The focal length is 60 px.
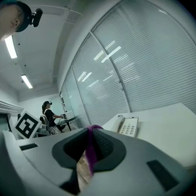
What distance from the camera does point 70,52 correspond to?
145.7 cm

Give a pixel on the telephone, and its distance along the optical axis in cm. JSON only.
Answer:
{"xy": [128, 126], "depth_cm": 36.2}

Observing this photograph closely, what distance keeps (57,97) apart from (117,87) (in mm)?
4478

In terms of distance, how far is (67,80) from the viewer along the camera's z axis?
2052 mm

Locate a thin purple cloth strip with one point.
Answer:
[90, 151]

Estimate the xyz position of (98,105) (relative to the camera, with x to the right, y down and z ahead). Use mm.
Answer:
(13, 156, 1145)

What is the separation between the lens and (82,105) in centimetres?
156.9

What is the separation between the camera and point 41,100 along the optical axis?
9.708 ft

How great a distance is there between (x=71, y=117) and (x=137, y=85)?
2.046 metres

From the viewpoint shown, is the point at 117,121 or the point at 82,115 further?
the point at 82,115

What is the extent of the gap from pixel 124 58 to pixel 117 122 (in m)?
0.743

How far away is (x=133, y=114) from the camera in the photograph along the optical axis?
62.0cm

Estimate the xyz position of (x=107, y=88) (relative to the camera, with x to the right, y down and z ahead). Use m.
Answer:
(0.156, -0.154, 0.912)

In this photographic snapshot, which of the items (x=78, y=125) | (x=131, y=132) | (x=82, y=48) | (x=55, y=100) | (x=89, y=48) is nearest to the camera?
(x=131, y=132)

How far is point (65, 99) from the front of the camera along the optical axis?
283.4 centimetres

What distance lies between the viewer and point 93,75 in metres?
1.068

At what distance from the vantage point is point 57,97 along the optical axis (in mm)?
3761

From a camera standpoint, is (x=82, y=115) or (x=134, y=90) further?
(x=82, y=115)

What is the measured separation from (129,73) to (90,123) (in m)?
1.435
